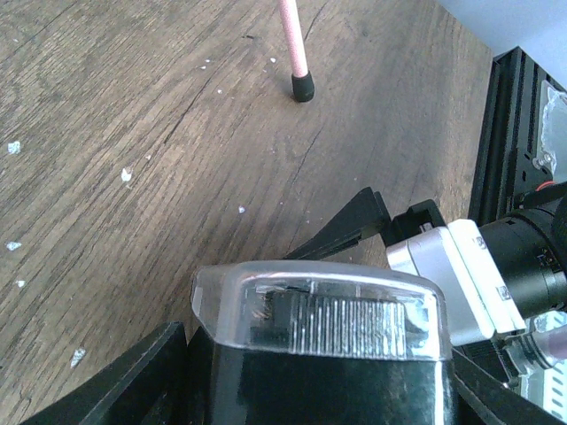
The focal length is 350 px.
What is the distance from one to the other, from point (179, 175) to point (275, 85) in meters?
0.13

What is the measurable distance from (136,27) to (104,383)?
298 millimetres

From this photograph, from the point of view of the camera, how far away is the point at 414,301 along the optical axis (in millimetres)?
69

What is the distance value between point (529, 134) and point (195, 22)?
0.47 metres

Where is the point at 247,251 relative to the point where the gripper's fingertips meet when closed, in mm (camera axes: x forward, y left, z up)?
(168, 30, 7)

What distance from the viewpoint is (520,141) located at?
1.527ft

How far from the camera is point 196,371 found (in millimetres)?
80

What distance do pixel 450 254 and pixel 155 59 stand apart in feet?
0.86

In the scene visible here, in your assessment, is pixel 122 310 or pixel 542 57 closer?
pixel 122 310

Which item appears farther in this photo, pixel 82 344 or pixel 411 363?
pixel 82 344

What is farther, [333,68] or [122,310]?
[333,68]

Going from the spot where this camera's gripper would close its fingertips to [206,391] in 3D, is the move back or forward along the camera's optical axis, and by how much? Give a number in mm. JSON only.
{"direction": "back", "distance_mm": 27}

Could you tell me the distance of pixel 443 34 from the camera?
0.47 meters

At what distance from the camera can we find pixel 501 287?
5.02 inches

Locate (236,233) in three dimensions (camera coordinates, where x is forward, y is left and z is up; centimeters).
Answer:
(26.3, 3.8, -1.3)

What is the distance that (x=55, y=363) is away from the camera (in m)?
0.20

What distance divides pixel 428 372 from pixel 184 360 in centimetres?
4.7

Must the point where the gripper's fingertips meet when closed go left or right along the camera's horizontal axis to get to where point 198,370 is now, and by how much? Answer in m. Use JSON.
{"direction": "left", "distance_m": 0.021}

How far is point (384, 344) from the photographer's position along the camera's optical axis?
6.4 centimetres

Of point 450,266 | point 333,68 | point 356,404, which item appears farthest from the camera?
point 333,68

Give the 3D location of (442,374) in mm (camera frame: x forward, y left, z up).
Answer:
(65, -29, -30)

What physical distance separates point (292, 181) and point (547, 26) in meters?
0.51

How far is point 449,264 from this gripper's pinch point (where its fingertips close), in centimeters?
6.9

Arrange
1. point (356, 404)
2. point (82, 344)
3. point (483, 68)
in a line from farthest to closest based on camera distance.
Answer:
1. point (483, 68)
2. point (82, 344)
3. point (356, 404)

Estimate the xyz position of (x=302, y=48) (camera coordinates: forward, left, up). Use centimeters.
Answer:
(28.6, -1.3, 13.9)

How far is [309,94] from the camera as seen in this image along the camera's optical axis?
31.6 cm

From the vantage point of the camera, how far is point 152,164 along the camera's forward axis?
9.90 inches
